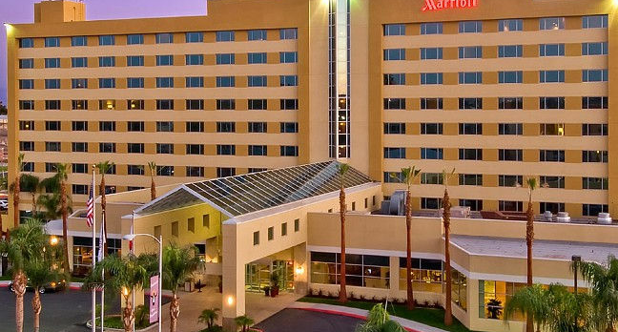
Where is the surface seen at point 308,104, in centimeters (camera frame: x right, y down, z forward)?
(-1, -592, 7111)

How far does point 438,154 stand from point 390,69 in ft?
29.9

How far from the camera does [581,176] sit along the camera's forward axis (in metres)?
62.2

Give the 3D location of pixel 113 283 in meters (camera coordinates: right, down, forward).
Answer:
(-8.90, 5.38, 34.26)

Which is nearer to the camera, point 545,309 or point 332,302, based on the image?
point 545,309

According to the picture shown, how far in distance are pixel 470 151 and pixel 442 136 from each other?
113 inches

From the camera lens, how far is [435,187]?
67.0 meters

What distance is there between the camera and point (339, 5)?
70130 mm

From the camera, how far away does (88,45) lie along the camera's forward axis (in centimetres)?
8172

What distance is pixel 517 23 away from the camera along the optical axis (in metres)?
63.6

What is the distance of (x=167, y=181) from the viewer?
256ft

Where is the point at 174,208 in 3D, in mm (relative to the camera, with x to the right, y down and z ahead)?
(-8906, 2822, 49596)

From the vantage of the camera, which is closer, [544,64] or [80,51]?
[544,64]

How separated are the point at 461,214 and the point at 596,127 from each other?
1449 centimetres

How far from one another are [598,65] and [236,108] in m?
35.0

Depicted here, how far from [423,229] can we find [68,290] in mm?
26125

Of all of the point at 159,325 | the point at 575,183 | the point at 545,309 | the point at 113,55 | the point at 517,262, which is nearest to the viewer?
the point at 545,309

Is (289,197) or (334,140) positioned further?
(334,140)

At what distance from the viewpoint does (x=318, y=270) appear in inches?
2082

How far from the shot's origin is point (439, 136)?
219ft

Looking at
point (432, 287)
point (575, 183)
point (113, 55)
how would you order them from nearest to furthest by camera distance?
1. point (432, 287)
2. point (575, 183)
3. point (113, 55)

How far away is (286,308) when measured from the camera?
48.3 metres

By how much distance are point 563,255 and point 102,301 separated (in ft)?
86.7
